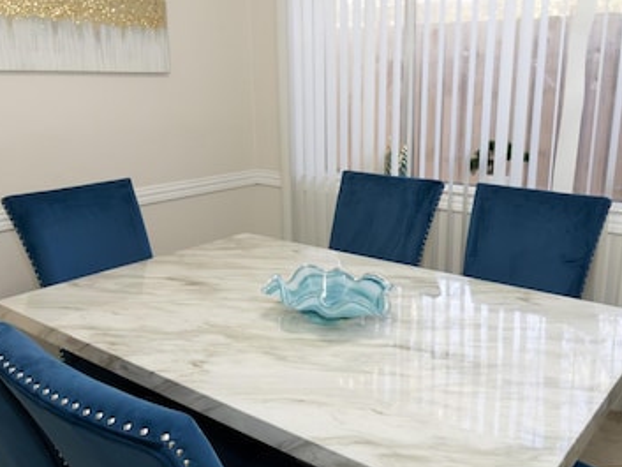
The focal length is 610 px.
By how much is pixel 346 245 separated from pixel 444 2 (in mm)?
1167

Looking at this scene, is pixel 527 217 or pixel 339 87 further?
pixel 339 87

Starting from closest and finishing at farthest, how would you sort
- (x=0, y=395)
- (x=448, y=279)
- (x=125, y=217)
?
(x=0, y=395), (x=448, y=279), (x=125, y=217)

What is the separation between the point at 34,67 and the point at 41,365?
2.10m

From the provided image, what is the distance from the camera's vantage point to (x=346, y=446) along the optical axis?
107cm

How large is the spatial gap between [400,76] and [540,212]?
1.14m

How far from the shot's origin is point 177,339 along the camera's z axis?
5.13 ft

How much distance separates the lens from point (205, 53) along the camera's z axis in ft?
11.1

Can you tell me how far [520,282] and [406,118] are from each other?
45.4 inches

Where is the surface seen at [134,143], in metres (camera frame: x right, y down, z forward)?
(-0.86, -0.44, 3.12)

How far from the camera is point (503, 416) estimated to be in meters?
1.15

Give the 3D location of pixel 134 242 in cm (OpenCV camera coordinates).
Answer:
(-69, 4, 247)

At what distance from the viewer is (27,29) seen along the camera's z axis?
2.64m

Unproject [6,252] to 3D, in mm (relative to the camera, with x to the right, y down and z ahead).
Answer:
(-1293, 86, 2717)

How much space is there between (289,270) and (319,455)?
106cm

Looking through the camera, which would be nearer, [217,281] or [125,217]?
[217,281]

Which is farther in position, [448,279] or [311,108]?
[311,108]

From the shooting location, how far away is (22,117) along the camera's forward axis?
2687 millimetres

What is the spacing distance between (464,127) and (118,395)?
7.35 ft

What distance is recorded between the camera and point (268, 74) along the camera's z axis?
3571mm

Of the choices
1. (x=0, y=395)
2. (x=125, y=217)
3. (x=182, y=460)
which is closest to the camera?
(x=182, y=460)

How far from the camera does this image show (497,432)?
110 cm

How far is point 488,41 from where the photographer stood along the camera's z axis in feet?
8.51
